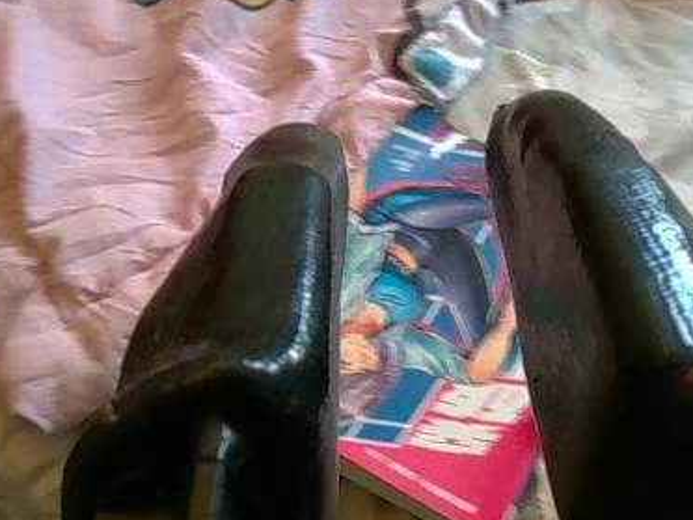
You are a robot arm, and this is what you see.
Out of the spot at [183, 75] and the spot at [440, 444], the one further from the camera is the spot at [183, 75].
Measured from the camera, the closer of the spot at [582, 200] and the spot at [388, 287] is the spot at [582, 200].
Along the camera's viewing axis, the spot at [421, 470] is 295 millimeters out.
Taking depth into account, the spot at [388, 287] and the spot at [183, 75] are 195 millimeters apart.
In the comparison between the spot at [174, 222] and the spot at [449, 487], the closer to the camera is the spot at [449, 487].
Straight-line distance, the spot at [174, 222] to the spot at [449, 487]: 194 millimeters.
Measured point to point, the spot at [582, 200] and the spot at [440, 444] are 243 millimeters apart.
